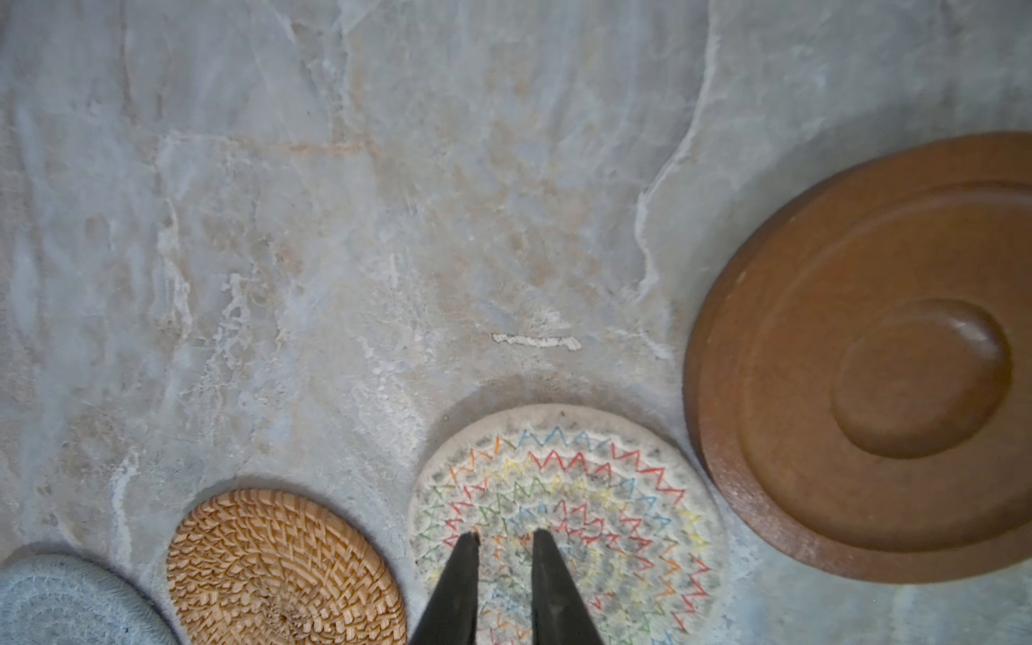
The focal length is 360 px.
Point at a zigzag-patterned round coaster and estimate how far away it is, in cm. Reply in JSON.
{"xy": [569, 513], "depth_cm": 11.8}
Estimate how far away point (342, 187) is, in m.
0.115
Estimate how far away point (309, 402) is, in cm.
13.2
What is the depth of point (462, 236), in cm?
11.2
